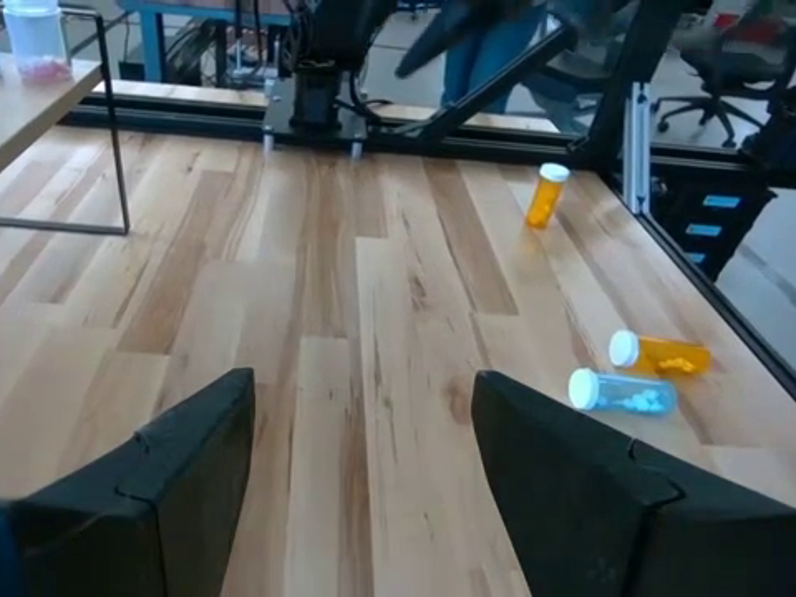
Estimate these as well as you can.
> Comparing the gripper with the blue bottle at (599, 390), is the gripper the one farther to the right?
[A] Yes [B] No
B
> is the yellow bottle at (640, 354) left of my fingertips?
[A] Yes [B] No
B
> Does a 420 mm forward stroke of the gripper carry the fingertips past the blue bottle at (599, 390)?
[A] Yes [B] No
A
